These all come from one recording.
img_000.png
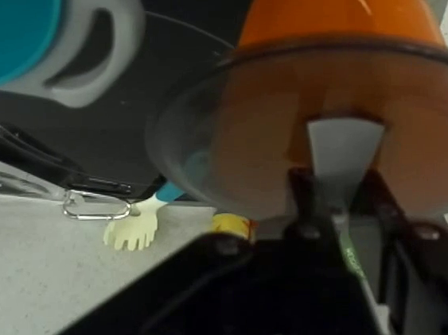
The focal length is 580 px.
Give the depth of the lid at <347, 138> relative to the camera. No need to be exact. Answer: about 15 centimetres
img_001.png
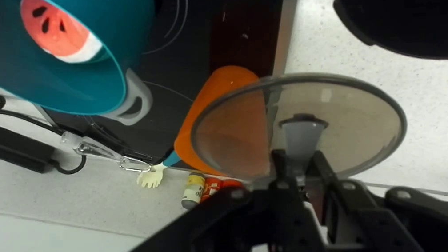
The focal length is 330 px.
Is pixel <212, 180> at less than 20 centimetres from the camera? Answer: no
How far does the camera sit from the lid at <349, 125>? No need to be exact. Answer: about 15 centimetres
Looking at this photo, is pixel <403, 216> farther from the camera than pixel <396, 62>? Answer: no
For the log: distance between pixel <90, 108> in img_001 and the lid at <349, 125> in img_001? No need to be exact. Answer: about 19 centimetres
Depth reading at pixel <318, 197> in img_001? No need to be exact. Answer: about 14 centimetres
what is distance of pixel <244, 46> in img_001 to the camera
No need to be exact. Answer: about 28 centimetres
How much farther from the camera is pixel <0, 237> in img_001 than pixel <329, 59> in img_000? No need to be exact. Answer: 40 centimetres
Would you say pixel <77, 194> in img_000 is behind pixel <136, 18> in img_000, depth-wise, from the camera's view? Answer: yes
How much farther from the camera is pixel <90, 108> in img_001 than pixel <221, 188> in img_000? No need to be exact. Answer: 7 centimetres
